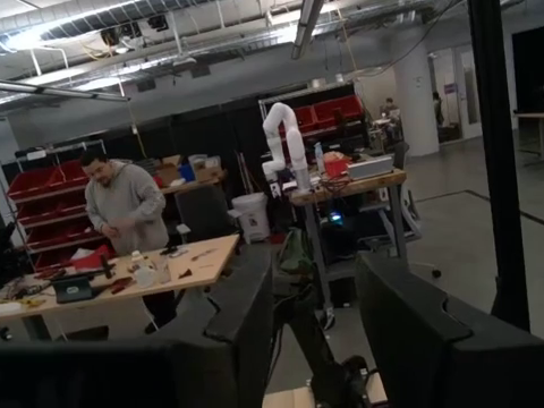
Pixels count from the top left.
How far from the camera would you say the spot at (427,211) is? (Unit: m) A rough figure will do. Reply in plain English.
I'd say 4.6 metres.
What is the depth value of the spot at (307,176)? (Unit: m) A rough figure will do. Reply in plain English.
2.5 metres, roughly.
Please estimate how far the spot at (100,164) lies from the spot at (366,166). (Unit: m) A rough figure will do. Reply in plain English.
My estimate is 1.9 metres.
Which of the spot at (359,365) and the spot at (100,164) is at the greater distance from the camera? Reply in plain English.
Probably the spot at (100,164).
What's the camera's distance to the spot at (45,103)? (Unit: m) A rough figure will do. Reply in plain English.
It's 5.4 metres away.
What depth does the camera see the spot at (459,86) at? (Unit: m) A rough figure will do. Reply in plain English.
I'd say 5.9 metres.
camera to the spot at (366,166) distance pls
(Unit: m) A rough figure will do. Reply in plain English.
The camera is 2.5 metres from the spot at (366,166).
